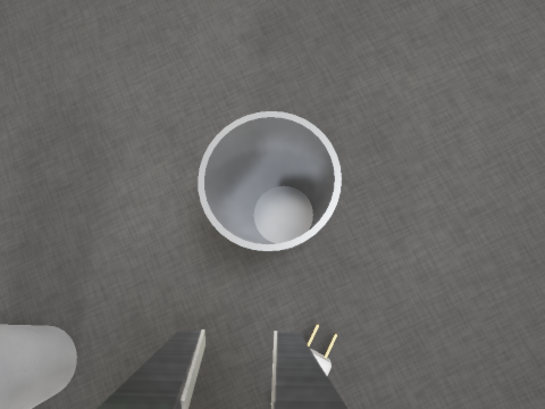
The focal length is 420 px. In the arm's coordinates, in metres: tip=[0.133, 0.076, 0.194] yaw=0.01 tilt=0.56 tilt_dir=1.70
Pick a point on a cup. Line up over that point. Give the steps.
Cup: at (269, 181)
Where the gripper would land: (287, 306)
Offset right in the image ≈ -0.012 m
Offset up in the image ≈ 0.082 m
Image right, in the arm's axes = (cos(yaw), sin(yaw)) = (cos(0.01), sin(0.01)) = (1.000, 0.010)
Image up, in the arm's axes = (-sin(yaw), cos(yaw)) = (-0.010, 1.000)
Move = offset right × image right + offset up × image up = -0.012 × (1.000, 0.010) + 0.082 × (-0.010, 1.000) = (-0.013, 0.082) m
New position = tip + move = (0.133, 0.076) + (-0.013, 0.082) = (0.120, 0.158) m
Distance to move = √((-0.013)² + 0.082²) = 0.083 m
Lined up to begin with (within 0.02 m)? 0.083 ≥ 0.02, so no
